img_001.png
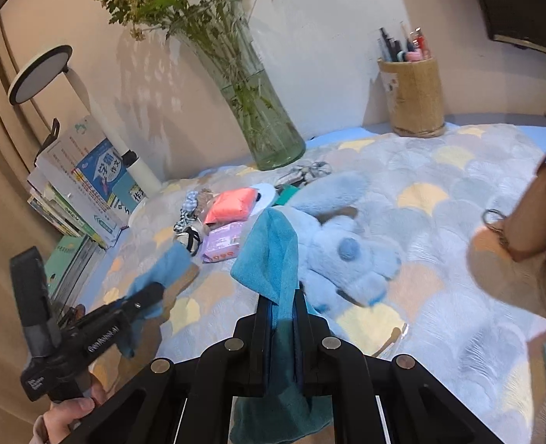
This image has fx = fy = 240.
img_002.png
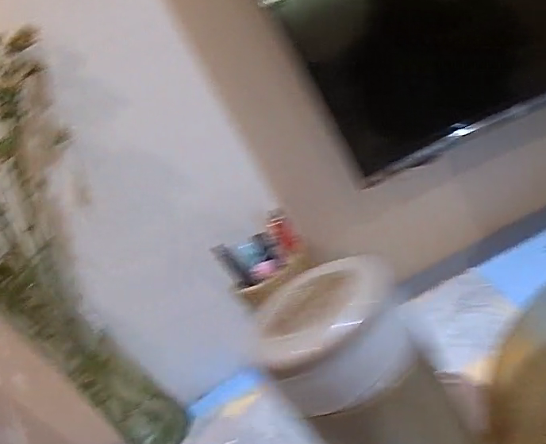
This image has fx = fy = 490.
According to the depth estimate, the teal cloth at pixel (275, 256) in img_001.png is 0.11 m from the camera.
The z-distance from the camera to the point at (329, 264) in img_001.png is 0.17 m.
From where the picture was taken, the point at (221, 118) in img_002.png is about 0.54 m away.
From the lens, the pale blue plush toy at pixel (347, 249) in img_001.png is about 0.17 m away.
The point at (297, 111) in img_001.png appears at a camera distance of 0.40 m.
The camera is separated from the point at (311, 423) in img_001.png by 0.06 m.
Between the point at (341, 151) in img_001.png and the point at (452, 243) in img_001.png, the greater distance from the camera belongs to the point at (341, 151) in img_001.png.
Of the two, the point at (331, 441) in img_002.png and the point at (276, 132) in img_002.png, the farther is the point at (276, 132) in img_002.png.
